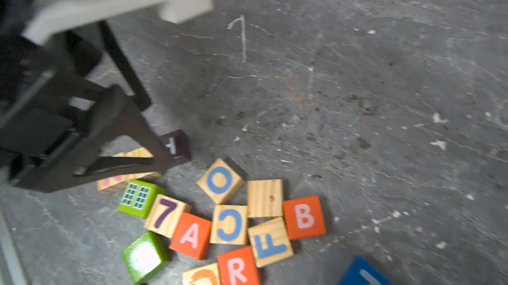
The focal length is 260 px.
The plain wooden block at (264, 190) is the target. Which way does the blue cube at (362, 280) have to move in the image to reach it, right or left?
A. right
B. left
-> B
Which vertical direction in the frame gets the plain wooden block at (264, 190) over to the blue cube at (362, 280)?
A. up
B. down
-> B
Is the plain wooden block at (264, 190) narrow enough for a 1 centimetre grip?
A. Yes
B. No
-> B
